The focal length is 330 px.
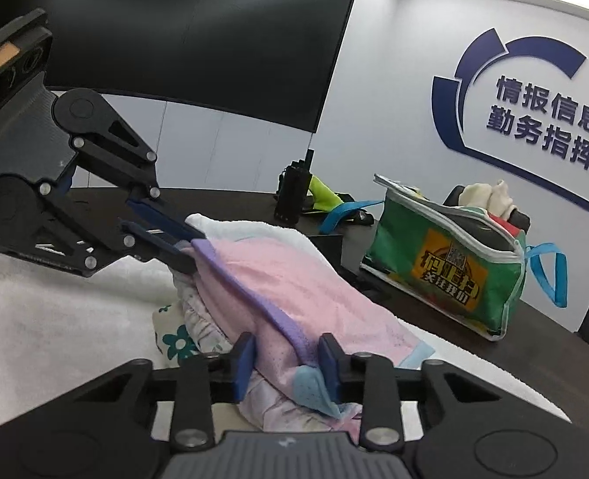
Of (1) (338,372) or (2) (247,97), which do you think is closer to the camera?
(1) (338,372)

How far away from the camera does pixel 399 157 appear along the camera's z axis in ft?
8.378

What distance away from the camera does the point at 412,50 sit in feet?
7.792

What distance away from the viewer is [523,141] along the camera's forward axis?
181.1 cm

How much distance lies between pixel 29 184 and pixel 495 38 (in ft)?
9.381

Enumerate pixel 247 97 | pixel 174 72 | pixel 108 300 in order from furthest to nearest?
1. pixel 247 97
2. pixel 174 72
3. pixel 108 300

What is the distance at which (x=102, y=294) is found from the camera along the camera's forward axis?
0.272m

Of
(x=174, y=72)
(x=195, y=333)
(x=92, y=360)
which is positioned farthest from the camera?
(x=174, y=72)

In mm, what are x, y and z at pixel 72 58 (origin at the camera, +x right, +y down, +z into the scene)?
(-1148, -983, 1230)

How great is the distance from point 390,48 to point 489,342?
290.3cm

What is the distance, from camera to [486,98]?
1.979m

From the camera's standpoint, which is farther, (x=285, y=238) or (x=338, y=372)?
(x=285, y=238)

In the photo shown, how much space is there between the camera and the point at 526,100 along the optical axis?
5.745 ft

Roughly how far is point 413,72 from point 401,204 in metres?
2.486

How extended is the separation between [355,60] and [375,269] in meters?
2.445

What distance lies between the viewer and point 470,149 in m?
2.115

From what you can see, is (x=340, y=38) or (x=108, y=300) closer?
(x=108, y=300)

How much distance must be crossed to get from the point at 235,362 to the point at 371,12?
3.054 meters

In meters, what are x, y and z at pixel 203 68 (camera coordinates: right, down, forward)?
(-0.544, -1.052, 1.744)

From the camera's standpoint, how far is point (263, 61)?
196.6cm

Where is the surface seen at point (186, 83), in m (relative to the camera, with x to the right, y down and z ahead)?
(-0.636, -0.939, 1.724)

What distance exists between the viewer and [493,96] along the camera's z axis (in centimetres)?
193.1

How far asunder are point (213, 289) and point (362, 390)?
101mm
